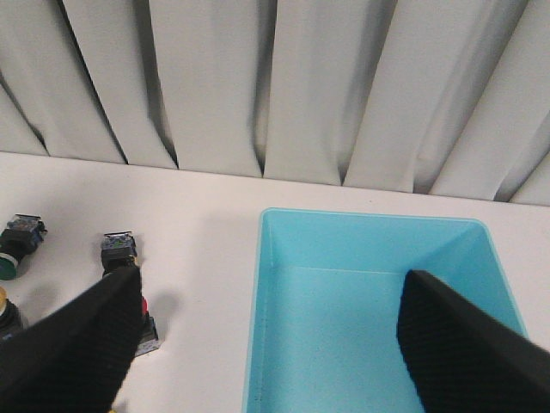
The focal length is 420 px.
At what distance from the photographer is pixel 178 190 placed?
599mm

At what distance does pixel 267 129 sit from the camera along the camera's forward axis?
537 millimetres

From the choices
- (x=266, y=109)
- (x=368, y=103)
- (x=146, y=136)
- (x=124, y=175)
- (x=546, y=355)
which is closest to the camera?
(x=546, y=355)

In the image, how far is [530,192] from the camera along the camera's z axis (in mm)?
580

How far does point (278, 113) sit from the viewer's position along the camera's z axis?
510 millimetres

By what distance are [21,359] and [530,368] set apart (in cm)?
8.6

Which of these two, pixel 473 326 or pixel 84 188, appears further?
pixel 84 188

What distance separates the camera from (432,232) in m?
0.45

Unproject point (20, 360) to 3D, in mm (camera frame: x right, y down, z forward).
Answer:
(-42, 27, 71)

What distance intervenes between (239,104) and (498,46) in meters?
0.28

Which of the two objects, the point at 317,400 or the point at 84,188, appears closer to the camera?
the point at 317,400

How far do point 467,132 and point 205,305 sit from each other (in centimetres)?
37.2

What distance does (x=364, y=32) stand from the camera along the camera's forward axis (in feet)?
1.44

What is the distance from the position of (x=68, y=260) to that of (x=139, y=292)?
1.513 feet

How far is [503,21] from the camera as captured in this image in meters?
0.42

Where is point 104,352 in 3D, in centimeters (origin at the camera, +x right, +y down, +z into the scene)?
(-3.6, 3.4, 9.2)

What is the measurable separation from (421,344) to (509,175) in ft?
1.79

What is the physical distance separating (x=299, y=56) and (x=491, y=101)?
0.22 m

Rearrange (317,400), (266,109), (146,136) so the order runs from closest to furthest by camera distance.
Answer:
(317,400) → (266,109) → (146,136)

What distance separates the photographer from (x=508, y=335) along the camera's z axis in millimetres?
84

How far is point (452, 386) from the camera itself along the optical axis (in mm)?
92

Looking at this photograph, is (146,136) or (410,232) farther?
(146,136)

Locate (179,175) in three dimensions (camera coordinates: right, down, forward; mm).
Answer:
(-136, -31, 619)
